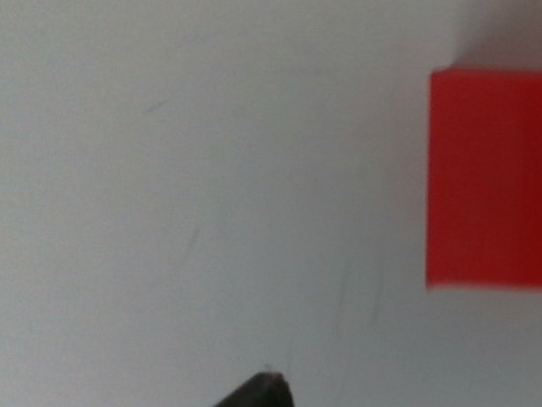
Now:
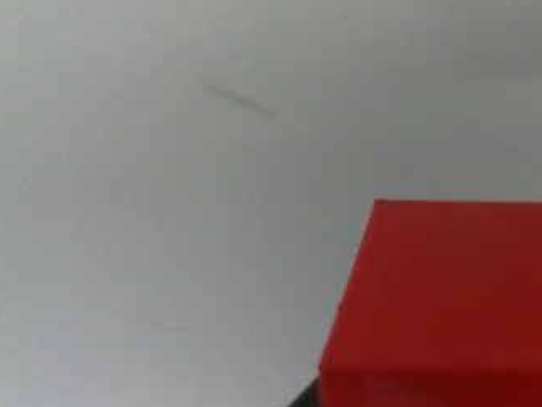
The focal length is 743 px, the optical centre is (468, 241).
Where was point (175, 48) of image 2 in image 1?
out of view
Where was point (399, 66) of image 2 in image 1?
out of view
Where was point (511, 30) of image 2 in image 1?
out of view
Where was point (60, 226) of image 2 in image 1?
out of view
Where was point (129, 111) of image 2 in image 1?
out of view
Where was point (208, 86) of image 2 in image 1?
out of view
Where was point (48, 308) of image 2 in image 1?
out of view
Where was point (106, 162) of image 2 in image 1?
out of view
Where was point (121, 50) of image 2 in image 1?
out of view
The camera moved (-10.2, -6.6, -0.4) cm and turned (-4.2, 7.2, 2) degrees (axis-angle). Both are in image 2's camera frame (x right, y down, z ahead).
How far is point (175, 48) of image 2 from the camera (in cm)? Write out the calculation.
In image 1: out of view, so can't triangulate
Depth ≈ 17.9 cm
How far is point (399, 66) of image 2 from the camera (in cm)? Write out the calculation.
In image 1: out of view, so can't triangulate
Depth ≈ 18.4 cm
